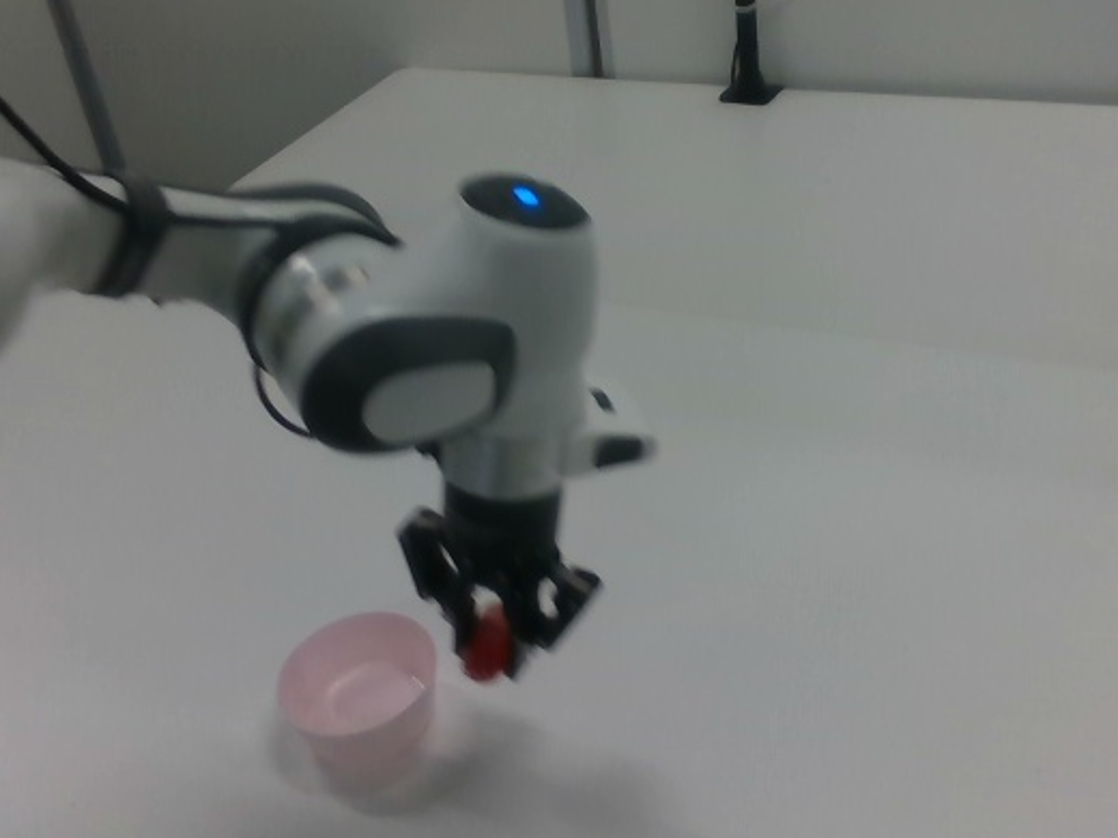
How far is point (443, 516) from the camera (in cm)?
78.8
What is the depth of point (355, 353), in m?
0.628
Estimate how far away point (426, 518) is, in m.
0.845
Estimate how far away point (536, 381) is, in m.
0.703
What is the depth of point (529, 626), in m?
0.843
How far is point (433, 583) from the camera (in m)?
0.855
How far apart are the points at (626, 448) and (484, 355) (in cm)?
14.5
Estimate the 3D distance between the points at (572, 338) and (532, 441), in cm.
6.6
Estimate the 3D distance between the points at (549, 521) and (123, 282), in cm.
28.1
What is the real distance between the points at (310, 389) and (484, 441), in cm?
12.0
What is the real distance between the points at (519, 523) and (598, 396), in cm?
8.8
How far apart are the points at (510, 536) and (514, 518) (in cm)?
1.3
